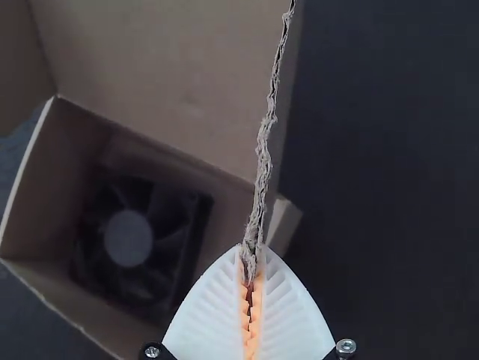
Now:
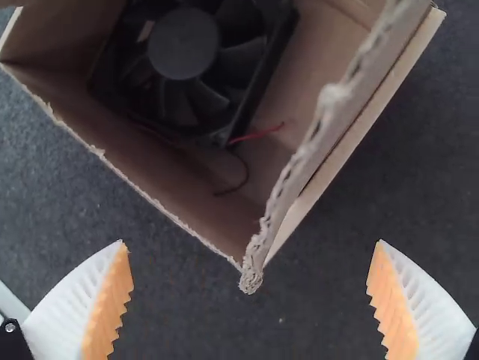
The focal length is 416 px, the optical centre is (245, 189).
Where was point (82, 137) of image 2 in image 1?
[68, 318]
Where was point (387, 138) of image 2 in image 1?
hidden
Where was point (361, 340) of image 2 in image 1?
out of view
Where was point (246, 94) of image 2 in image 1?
[177, 275]
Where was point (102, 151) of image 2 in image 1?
[82, 327]
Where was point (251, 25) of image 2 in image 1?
[174, 221]
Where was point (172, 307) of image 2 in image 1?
out of view
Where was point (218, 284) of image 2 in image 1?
out of view
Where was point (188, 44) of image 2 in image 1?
[132, 239]
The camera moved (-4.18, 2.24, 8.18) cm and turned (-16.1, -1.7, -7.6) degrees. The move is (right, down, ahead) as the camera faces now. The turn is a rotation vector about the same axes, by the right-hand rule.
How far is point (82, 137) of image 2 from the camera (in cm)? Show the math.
In image 1: (68, 318)
Lens distortion: too large to triangulate
Depth by eye ≈ 16.1 cm
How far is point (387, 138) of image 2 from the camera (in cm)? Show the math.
In image 1: hidden, so can't triangulate
Depth by eye ≈ 21.7 cm
